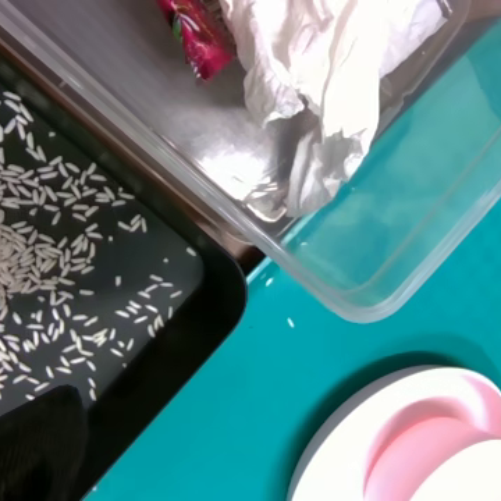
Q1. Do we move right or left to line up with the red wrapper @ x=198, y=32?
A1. left

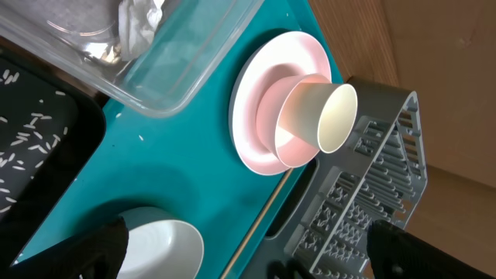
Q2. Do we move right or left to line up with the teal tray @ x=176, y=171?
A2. left

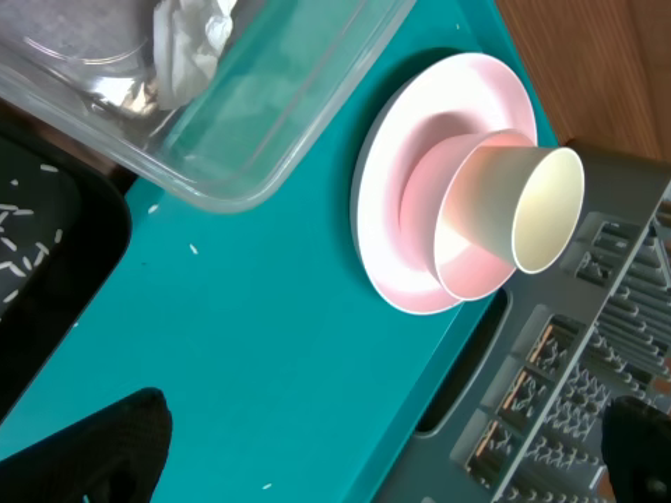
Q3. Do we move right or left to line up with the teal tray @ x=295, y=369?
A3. left

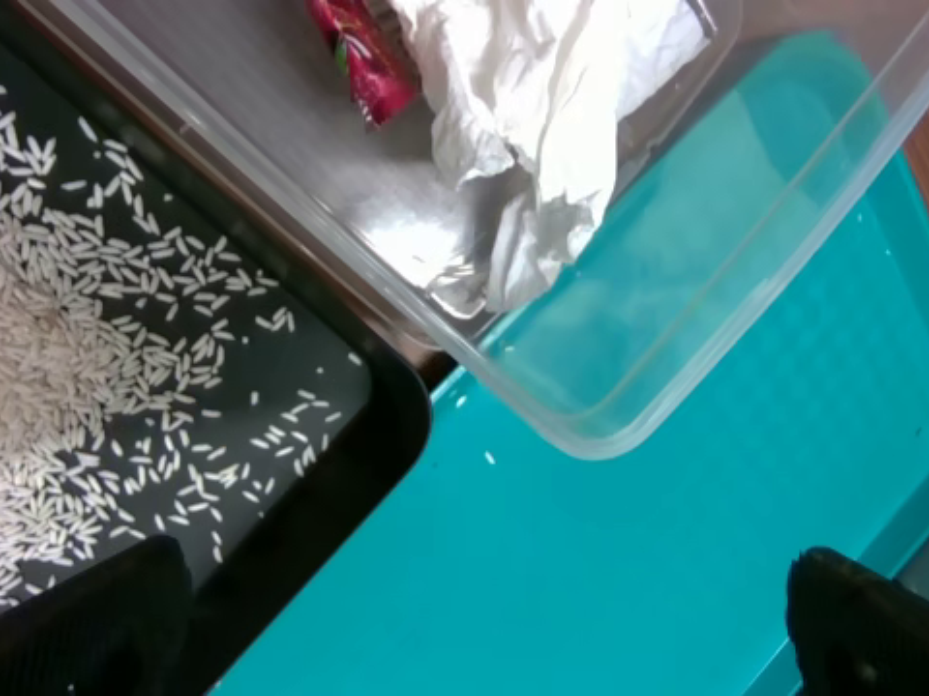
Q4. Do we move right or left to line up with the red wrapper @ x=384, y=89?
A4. left

